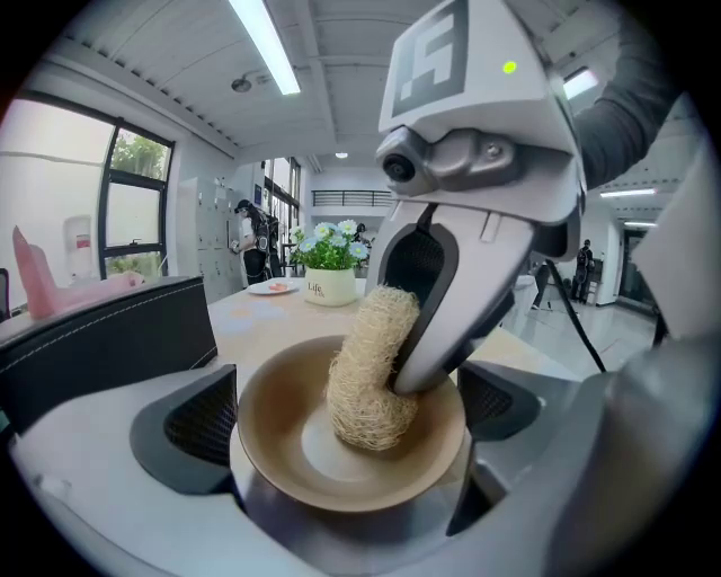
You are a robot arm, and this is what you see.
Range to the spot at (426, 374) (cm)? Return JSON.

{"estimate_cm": 8.6}

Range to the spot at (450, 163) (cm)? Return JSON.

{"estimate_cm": 7.0}

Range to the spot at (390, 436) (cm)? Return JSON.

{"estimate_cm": 9.2}

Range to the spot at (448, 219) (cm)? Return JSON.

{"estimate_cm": 9.0}

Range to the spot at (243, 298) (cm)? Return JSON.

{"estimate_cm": 40.0}

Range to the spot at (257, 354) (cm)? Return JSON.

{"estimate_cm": 18.2}

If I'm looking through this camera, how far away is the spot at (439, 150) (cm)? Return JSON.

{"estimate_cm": 7.6}

